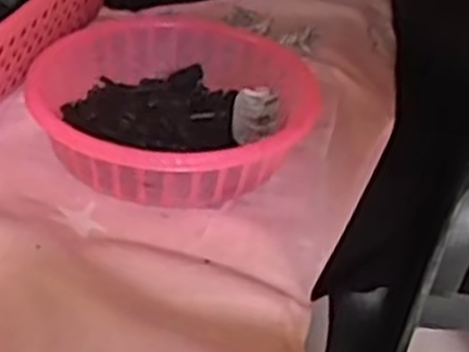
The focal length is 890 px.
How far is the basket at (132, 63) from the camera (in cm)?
56.0
